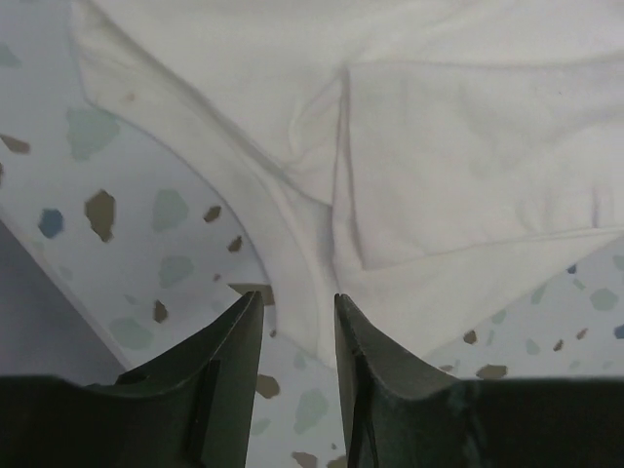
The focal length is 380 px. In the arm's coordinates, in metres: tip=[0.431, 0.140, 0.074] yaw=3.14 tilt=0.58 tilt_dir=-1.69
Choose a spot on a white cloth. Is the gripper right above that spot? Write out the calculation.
White cloth: pixel (455, 212)
Spot straight below the gripper: (292, 251)
Error right in the picture: about 0.091 m
Error up in the picture: about 0.021 m
Picture right, in the arm's axes = (cos(yaw), sin(yaw)) = (cos(3.14), sin(3.14)) = (-1.000, 0.002)
Picture up, in the arm's axes = (-sin(yaw), cos(yaw)) = (-0.002, -1.000)
Move = error right * picture right + error up * picture up = 0.091 * (-1.000, 0.002) + 0.021 * (-0.002, -1.000) = (-0.091, -0.021) m
New position = tip + move = (0.431, 0.140) + (-0.091, -0.021) = (0.340, 0.119) m
Length of the move = sqrt((-0.091)^2 + (-0.021)^2) = 0.093 m
Lined up (within 0.02 m)? 0.093 >= 0.02, so no
